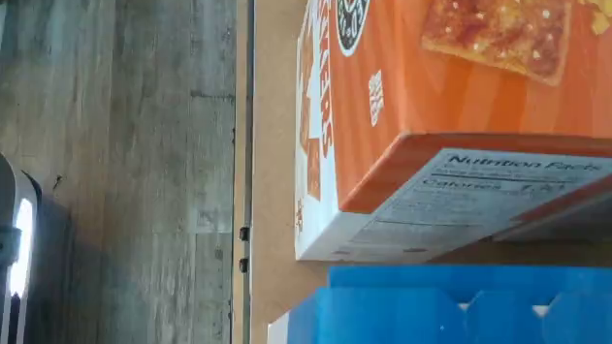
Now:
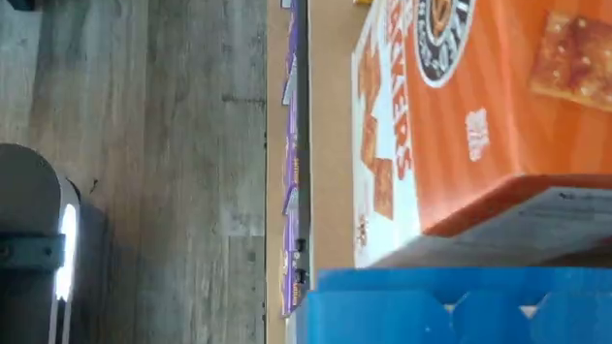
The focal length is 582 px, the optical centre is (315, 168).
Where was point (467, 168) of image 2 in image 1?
[369, 135]
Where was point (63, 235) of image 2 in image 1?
[18, 230]
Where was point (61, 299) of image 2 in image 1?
[15, 296]
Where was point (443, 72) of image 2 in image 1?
[354, 38]
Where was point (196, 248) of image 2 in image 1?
[162, 246]
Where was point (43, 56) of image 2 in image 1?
[6, 50]
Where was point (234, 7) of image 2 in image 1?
[203, 2]
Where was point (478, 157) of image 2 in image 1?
[376, 121]
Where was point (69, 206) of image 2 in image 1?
[24, 201]
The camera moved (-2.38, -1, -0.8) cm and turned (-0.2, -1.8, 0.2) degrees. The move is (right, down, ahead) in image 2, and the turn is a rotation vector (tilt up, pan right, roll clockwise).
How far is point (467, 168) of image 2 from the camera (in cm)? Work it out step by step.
In image 1: (369, 135)
Lens distortion: small
With the camera's turn undone = (369, 135) rotated by (0.2, 1.8, -0.2) degrees = (387, 133)
Parallax in x = 387 - 467 = -80 px
Pixels from centre = 387 - 315 = 72 px
Depth = (focal length × move right - pixels from centre × move ahead) / parallax = (582 × (-2.38) - 72 × (-0.8)) / (-80) = (-1385.16 - (-57.6)) / (-80) = -1327.56 / (-80) = 16.6 cm
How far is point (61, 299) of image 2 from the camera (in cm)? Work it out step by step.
In image 1: (15, 296)
Lens distortion: small
With the camera's turn undone = (15, 296) rotated by (0.2, 1.8, -0.2) degrees = (38, 293)
Parallax in x = 38 - 61 = -23 px
Pixels from centre = 38 - 315 = -277 px
Depth = (focal length × move right - pixels from centre × move ahead) / parallax = (582 × (-2.38) - (-277) × (-0.8)) / (-23) = (-1385.16 - 221.6) / (-23) = -1606.76 / (-23) = 69.9 cm
